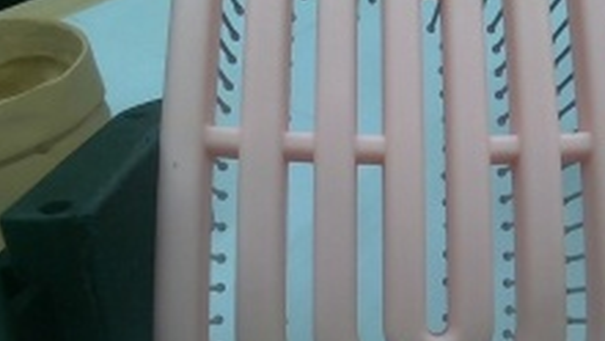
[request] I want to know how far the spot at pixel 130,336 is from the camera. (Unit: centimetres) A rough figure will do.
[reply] Looks like 8 centimetres.
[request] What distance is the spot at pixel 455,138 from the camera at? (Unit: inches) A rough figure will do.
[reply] Around 3 inches.
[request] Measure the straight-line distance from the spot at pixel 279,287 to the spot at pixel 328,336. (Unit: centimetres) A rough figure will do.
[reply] Estimated: 1 centimetre.
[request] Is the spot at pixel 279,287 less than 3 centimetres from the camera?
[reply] No.
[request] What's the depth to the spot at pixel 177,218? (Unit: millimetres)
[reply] I'd say 84 millimetres.
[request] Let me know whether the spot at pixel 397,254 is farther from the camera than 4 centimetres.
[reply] Yes.
